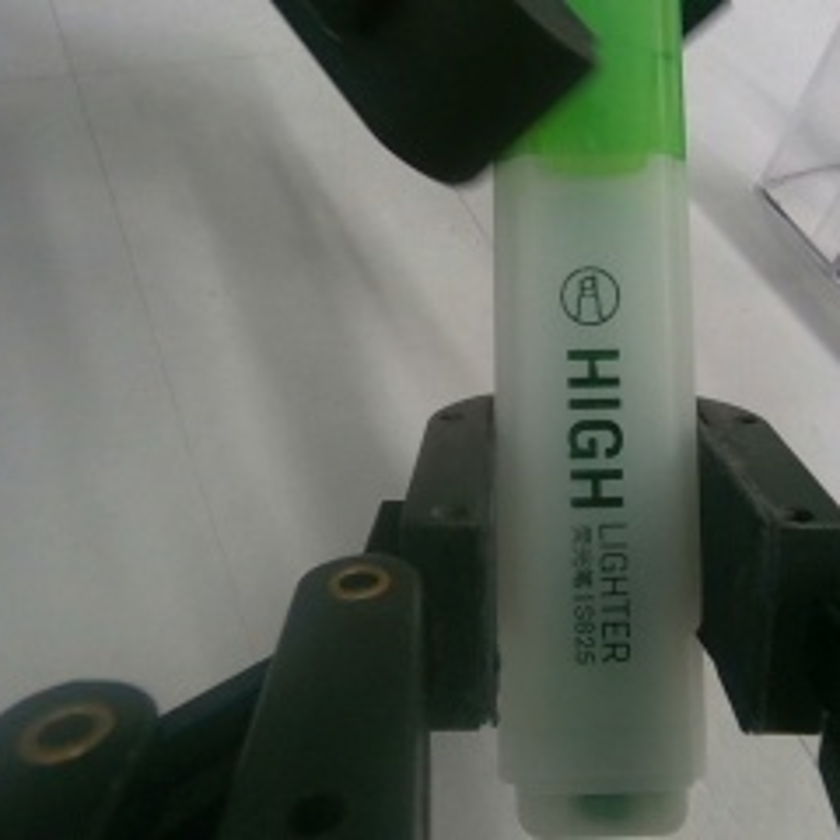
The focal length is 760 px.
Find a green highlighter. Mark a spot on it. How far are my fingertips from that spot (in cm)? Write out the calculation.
Where the fingertips would meet: at (584, 463), depth ≈ 11.2 cm
Green highlighter: at (593, 358), depth ≈ 7.7 cm
Forward = object depth - fingertip depth = 7.7 - 11.2 = -3.5 cm
Right of the fingertips ≈ -0.2 cm
Down from the fingertips ≈ -1.3 cm
Total distance = √(forward² + right² + down²) = √((-3.5)² + (-0.2)² + (-1.3)²) = 3.7 cm
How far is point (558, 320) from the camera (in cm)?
7.7
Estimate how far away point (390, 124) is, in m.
0.075
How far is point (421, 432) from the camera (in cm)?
18.0
